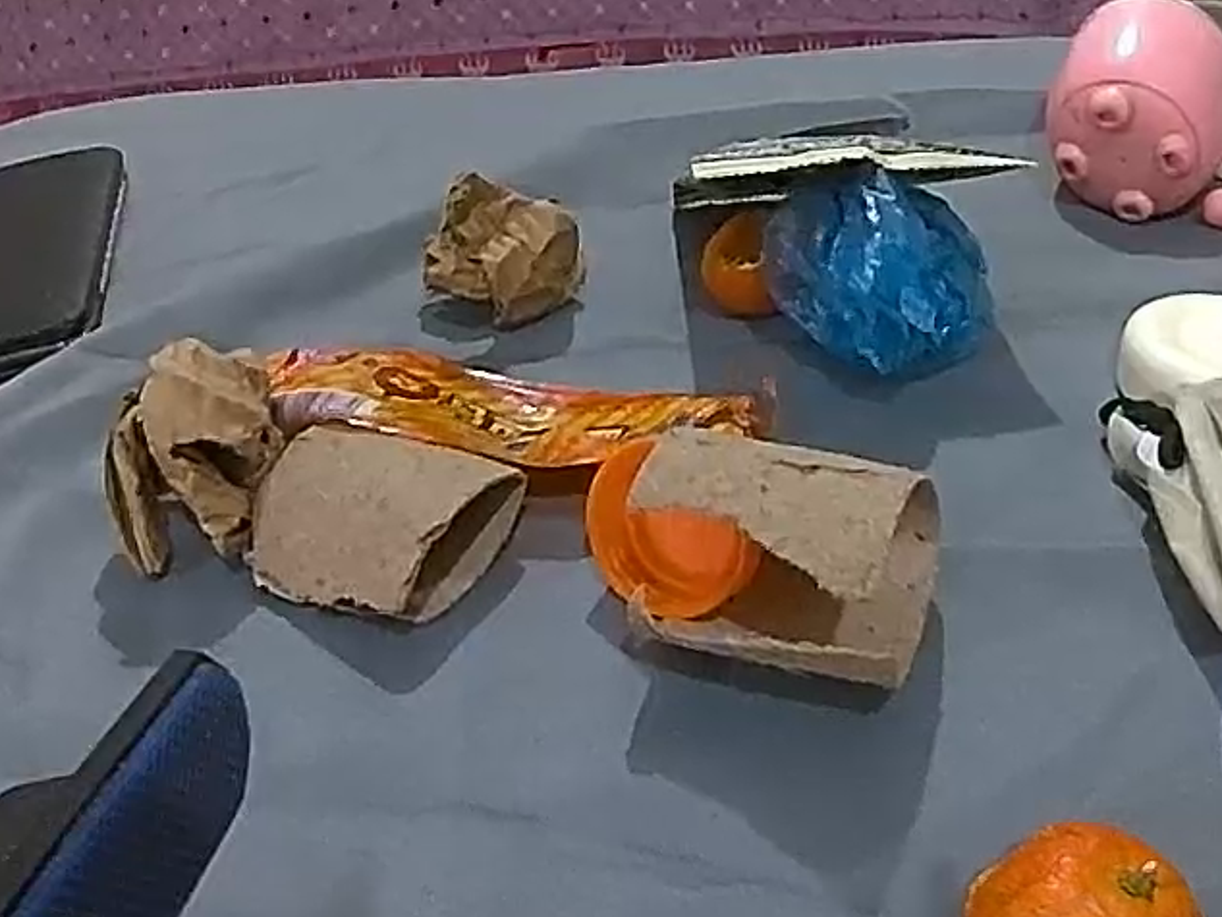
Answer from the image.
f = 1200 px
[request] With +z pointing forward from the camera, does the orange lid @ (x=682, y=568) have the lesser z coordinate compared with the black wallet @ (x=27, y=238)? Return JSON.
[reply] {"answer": "yes"}
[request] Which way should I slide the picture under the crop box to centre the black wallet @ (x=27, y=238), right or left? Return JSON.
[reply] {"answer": "right"}
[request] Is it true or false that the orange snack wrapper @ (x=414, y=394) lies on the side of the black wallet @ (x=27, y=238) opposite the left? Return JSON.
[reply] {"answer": "true"}
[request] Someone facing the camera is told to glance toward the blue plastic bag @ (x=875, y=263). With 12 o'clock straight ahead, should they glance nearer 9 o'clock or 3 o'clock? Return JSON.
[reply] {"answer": "9 o'clock"}
